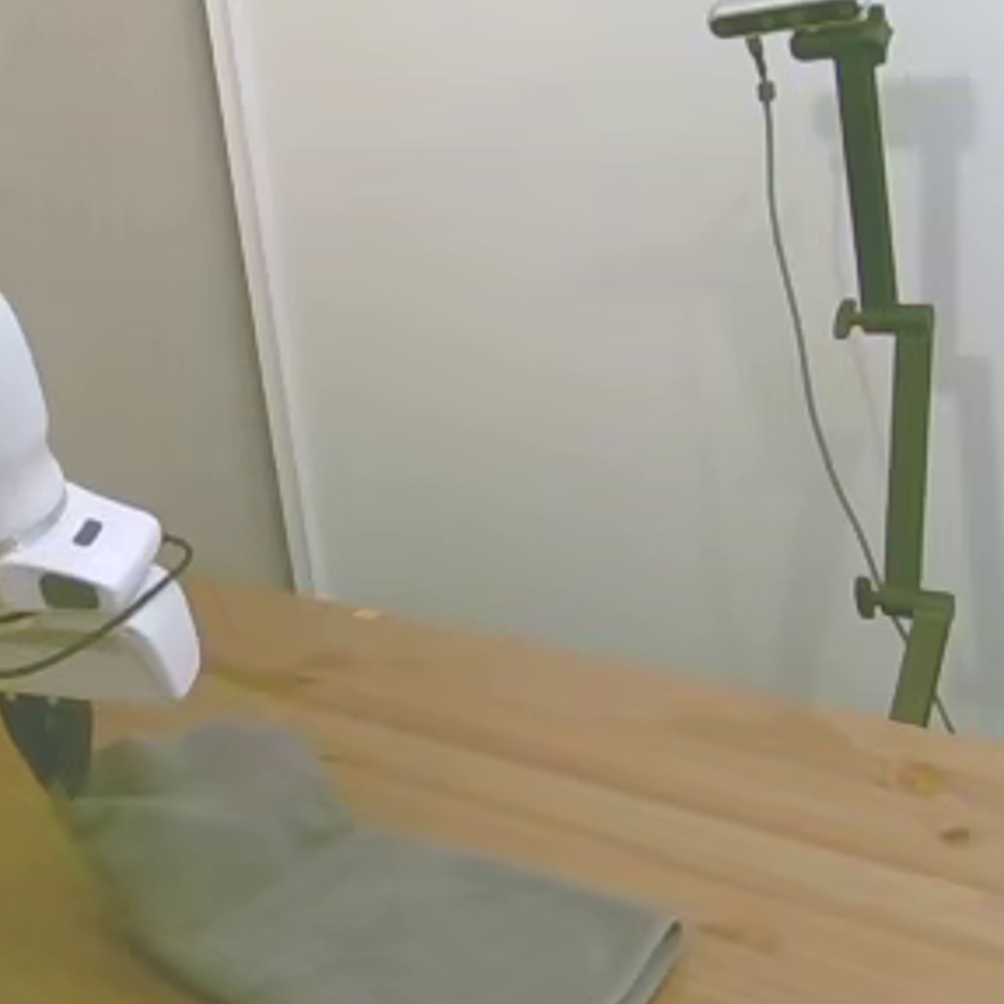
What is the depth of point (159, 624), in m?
0.743
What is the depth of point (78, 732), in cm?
82.7
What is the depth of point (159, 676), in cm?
75.6
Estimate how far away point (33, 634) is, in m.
0.770
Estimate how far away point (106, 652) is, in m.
0.759
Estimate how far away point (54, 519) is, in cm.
73.1
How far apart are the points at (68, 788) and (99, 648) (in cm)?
13.6
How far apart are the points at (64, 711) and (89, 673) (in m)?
0.049
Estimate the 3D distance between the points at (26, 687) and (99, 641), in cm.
7.6
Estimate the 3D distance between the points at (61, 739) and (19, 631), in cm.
8.8
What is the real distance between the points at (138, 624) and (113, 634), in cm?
2.9
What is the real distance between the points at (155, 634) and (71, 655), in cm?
6.1
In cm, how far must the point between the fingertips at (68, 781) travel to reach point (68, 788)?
1.4
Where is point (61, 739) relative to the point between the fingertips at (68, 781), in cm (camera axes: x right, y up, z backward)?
0.4, 3.5, 3.7
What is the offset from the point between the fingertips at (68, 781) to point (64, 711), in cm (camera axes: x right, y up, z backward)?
0.9, 5.5, 5.1
